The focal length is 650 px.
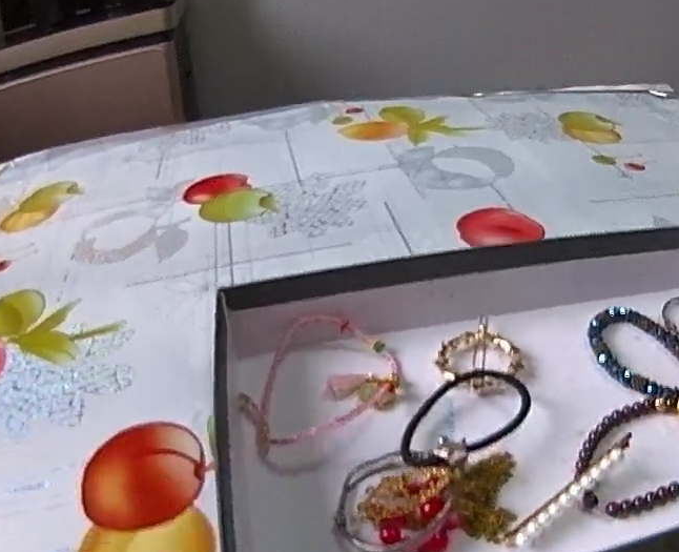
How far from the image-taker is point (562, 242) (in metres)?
0.304

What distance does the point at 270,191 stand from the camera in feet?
1.542

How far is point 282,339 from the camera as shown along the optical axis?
0.301m

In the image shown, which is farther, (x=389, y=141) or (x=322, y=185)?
(x=389, y=141)

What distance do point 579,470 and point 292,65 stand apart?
131.6 cm

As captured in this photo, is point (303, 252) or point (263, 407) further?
point (303, 252)

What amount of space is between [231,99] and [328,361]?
4.040ft

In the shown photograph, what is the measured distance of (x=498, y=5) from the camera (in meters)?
1.387

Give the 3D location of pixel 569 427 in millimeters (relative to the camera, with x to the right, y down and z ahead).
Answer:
(93, 61, 247)

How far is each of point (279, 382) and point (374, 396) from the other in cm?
4.6

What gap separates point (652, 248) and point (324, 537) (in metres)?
0.223

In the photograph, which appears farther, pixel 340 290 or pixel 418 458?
pixel 340 290

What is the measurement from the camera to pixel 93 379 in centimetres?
31.0

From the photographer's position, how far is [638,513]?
0.206m

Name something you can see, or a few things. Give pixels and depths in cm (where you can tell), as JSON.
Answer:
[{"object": "purple bead bracelet", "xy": [662, 461]}, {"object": "gold ring clip", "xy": [484, 355]}, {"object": "pink cord bracelet", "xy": [315, 376]}, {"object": "pearl clip", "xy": [568, 497], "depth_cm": 21.0}, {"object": "blue bead bracelet", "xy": [636, 350]}, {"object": "black hair tie", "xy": [468, 418]}]

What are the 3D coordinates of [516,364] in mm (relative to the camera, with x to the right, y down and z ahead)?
(77, 38, 274)

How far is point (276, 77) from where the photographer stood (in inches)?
55.59

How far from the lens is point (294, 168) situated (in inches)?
19.79
